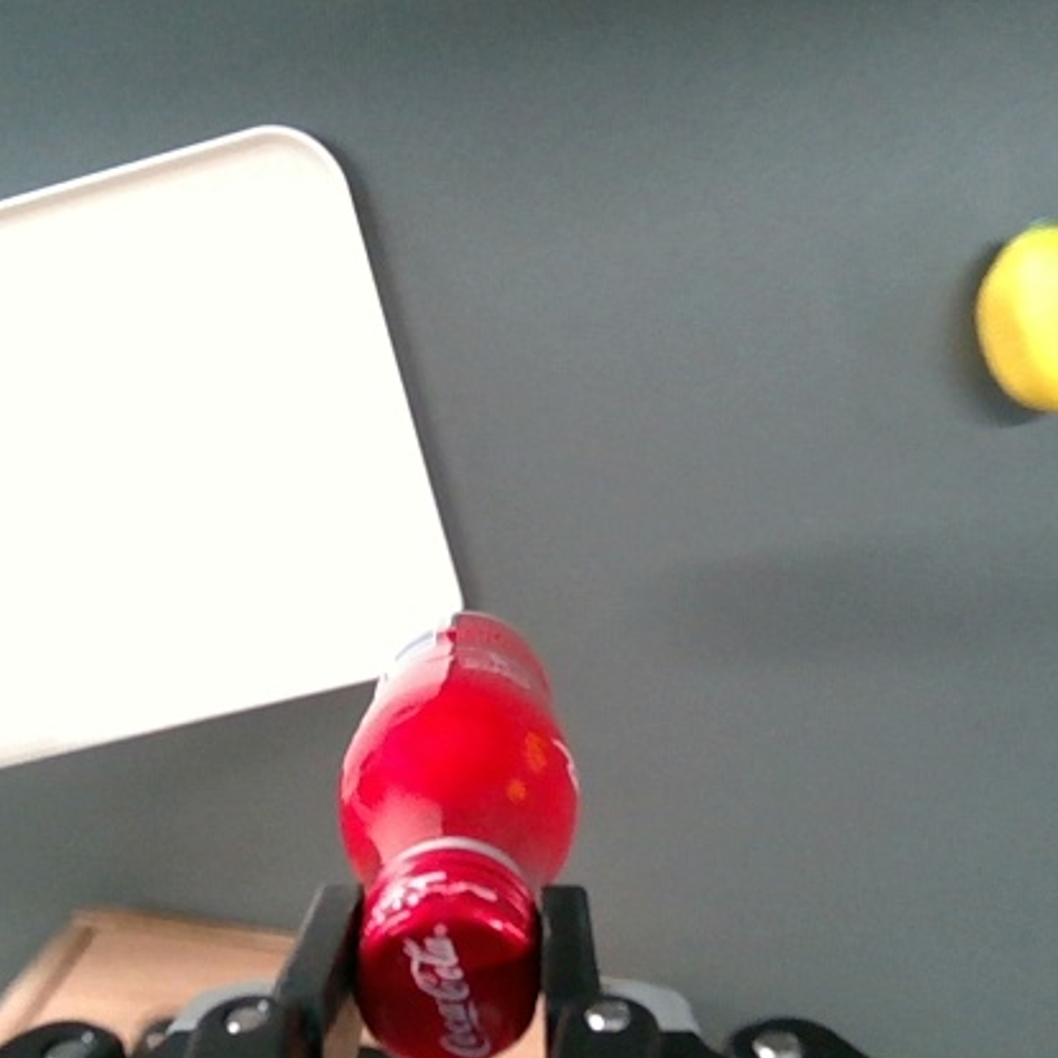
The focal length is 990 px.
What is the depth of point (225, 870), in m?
0.541
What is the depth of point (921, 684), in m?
0.510
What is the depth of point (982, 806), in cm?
52.9
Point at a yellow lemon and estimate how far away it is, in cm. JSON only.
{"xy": [1054, 297], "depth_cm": 41.7}
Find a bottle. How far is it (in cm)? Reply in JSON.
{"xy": [457, 768], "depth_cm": 17.1}
